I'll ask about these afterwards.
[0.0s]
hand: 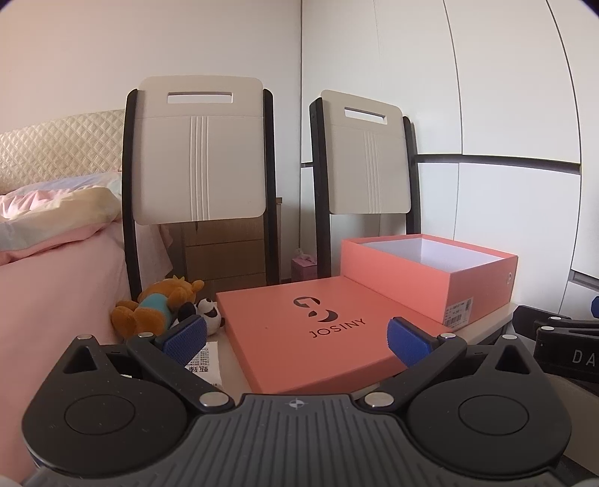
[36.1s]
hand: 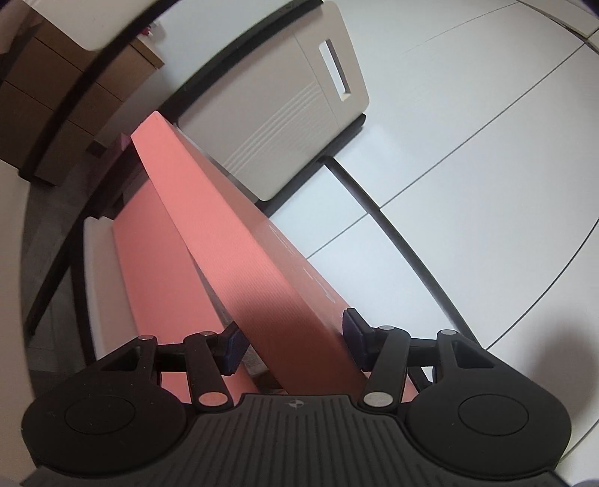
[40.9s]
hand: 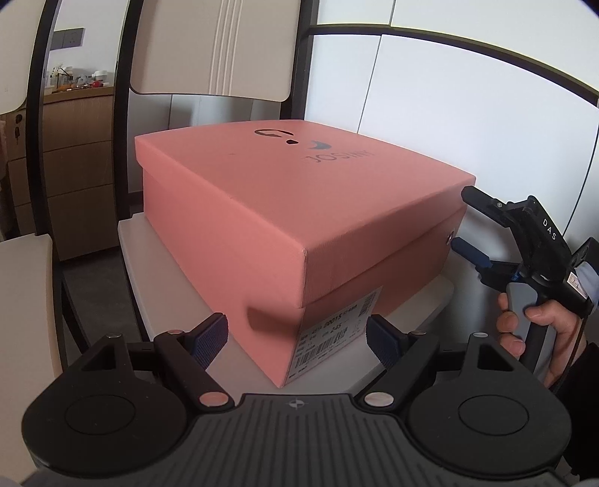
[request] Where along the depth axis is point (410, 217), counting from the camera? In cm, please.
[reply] about 18 centimeters
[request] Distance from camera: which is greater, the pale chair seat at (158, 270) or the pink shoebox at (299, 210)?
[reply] the pale chair seat
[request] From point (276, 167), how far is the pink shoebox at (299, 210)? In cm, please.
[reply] about 7 centimeters
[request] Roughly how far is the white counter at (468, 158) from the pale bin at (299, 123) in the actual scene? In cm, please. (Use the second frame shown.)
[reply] about 36 centimeters
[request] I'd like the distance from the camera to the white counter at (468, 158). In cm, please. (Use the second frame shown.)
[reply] about 49 centimeters
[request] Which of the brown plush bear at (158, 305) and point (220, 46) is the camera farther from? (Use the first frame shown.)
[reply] point (220, 46)
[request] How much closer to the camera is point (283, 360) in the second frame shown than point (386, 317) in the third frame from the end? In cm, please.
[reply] 32 centimeters
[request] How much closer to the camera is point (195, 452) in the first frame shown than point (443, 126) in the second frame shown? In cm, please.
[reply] 49 centimeters
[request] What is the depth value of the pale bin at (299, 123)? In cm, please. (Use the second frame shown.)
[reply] about 49 centimeters
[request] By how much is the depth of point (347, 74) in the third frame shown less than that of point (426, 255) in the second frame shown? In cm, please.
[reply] 8 centimeters
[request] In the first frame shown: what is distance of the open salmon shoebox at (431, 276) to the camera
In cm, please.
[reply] about 41 centimeters
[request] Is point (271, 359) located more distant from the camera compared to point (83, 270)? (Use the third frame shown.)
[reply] no
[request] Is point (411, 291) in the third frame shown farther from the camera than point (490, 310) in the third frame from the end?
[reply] no
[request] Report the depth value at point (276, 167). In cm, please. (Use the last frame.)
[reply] about 20 centimeters
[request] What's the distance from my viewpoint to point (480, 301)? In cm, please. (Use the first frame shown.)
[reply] about 44 centimeters
